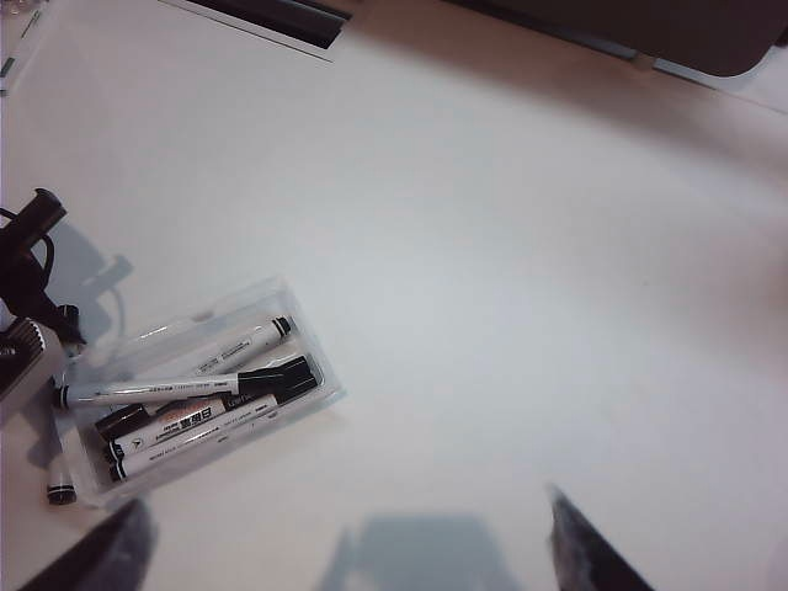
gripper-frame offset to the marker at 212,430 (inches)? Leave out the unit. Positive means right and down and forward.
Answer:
[-5.0, 8.0, 8.7]
